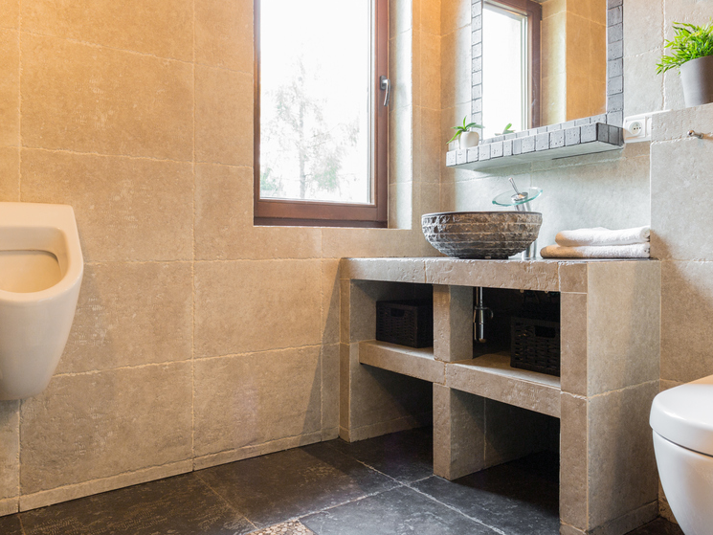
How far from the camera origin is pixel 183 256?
2.10m

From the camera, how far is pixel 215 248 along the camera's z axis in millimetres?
2172

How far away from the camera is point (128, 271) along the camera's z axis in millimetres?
2002

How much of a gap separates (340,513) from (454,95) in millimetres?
1857

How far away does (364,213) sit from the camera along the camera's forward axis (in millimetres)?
2716

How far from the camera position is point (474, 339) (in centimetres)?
209

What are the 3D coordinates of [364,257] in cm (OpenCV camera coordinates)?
(3, -4, 246)

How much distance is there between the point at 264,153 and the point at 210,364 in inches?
33.7

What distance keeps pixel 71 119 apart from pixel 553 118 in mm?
1687

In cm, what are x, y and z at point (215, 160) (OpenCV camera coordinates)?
(-50, -39, 217)

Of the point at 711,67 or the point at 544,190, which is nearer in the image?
the point at 711,67

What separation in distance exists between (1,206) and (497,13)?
2.00 meters

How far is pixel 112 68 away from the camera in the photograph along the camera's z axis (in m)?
1.96

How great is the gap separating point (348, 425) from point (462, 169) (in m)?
1.23

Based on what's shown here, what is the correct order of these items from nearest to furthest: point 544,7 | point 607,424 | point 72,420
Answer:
point 607,424 → point 72,420 → point 544,7

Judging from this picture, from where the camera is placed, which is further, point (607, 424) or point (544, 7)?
point (544, 7)

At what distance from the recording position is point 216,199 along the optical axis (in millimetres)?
2169

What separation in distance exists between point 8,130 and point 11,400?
79 centimetres

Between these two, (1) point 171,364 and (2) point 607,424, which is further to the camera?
(1) point 171,364

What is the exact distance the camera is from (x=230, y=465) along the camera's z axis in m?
2.21

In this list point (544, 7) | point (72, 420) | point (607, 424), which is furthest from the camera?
point (544, 7)

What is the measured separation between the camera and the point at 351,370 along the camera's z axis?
7.99 feet

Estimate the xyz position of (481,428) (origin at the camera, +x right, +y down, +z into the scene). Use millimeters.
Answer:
(446, 567, 2119)
